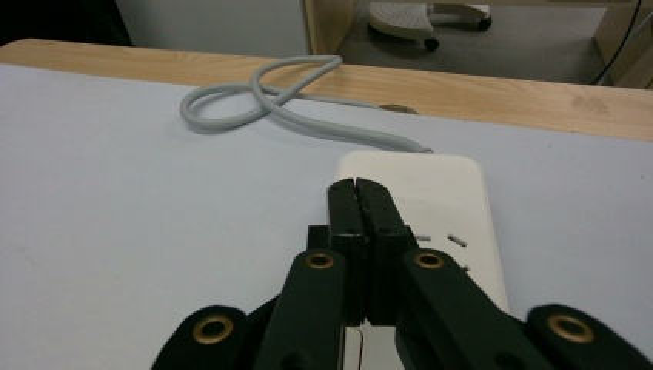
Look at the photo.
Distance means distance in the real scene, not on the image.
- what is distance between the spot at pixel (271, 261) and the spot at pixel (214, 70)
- Straight line: 25.7 centimeters.
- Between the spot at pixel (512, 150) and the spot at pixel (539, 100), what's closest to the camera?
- The spot at pixel (512, 150).
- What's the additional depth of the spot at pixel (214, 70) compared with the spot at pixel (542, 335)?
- My estimate is 29.5 centimeters.
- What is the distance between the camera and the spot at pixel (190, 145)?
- I'd estimate 23.7 centimeters.
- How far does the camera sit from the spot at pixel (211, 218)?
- Close to 19.0 centimeters.
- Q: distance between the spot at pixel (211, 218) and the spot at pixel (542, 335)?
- The distance is about 16.8 centimeters.
